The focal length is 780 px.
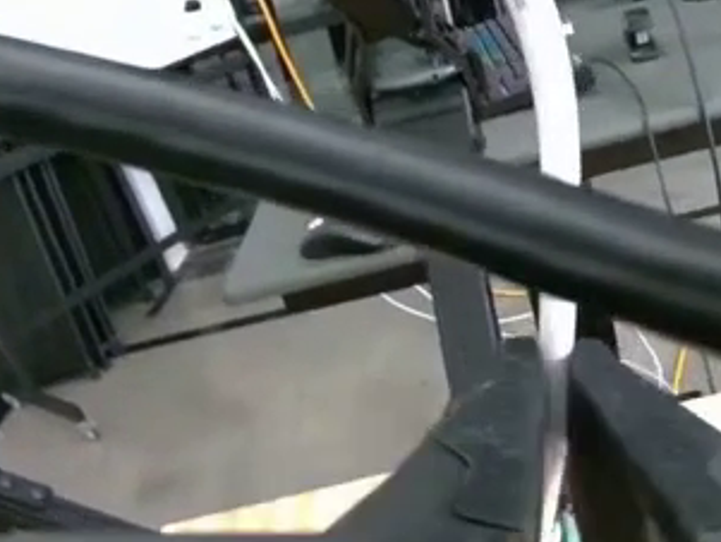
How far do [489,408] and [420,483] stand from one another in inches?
0.67

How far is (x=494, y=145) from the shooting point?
855 mm

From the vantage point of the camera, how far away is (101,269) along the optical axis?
292.3 centimetres

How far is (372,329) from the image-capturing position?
2.56m

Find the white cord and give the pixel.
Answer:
(528, 44)

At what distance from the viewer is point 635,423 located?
0.08 meters

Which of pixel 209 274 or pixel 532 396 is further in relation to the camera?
pixel 209 274

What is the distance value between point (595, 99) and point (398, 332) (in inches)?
66.03

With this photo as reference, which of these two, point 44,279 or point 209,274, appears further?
point 209,274

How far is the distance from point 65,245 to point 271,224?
192.3cm

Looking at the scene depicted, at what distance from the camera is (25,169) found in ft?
8.59

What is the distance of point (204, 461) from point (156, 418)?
1.094 feet

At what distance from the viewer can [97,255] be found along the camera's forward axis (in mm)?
2905

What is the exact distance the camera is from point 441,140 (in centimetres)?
53.0

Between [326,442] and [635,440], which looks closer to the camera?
[635,440]

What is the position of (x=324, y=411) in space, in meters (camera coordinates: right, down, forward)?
(-0.091, 0.393, 2.240)

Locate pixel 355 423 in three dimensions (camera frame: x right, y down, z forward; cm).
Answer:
(-0.4, 41.1, 214.7)

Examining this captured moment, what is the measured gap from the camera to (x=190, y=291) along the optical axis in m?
3.25
